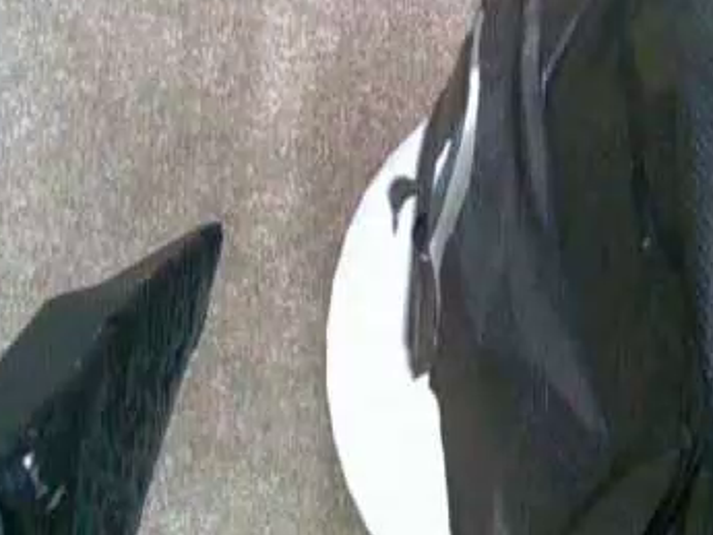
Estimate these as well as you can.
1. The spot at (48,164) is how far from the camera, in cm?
It's roughly 31.1 cm from the lens.
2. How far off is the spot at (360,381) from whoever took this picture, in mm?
Maybe 343 mm.
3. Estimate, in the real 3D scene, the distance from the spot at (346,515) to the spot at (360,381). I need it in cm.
I get 5.2 cm.
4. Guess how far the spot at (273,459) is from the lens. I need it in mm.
333 mm.
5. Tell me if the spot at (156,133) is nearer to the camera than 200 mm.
no
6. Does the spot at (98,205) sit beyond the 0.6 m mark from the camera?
no
